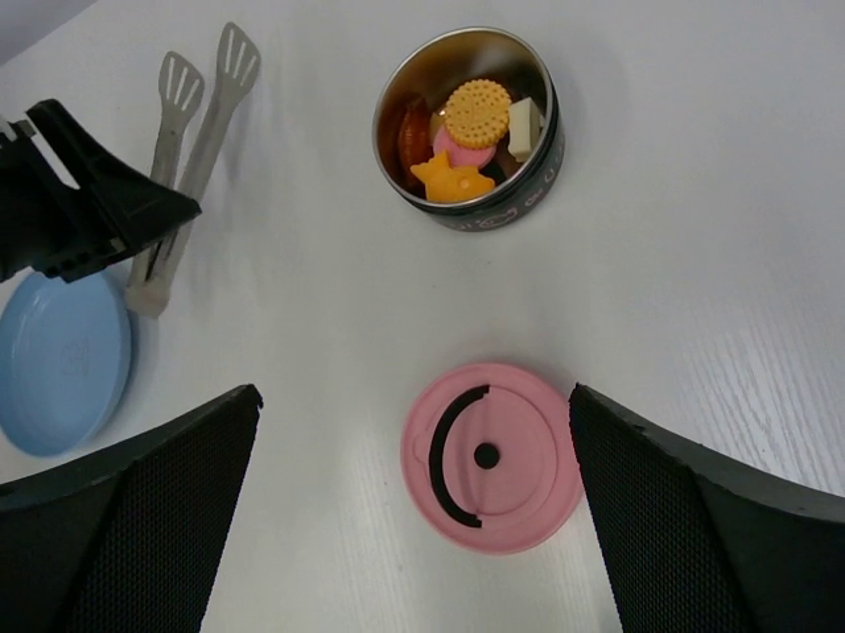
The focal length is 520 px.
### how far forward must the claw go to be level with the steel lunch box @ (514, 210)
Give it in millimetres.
193 mm.

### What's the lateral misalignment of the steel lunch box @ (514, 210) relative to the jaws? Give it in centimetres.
6 cm right.

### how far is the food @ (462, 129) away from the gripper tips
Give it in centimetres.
25 cm.

